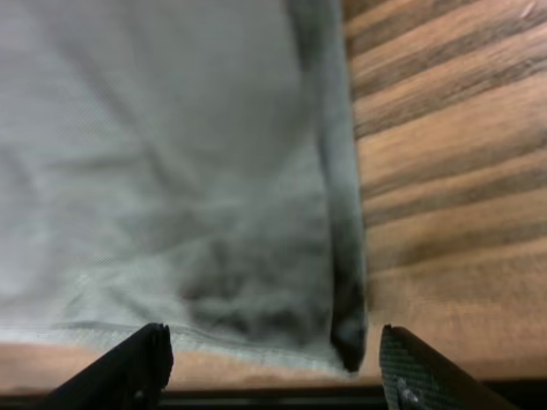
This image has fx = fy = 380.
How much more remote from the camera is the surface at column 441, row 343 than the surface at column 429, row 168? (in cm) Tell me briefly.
5.1 cm, approximately.
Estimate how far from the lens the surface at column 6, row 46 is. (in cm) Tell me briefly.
It's about 6.5 cm away.
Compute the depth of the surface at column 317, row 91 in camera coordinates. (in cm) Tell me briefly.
About 6.4 cm.
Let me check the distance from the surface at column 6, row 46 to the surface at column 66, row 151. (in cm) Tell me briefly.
Approximately 2.4 cm.
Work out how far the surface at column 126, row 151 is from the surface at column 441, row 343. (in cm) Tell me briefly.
~11.2 cm
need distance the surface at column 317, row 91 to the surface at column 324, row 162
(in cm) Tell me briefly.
It's about 1.6 cm.
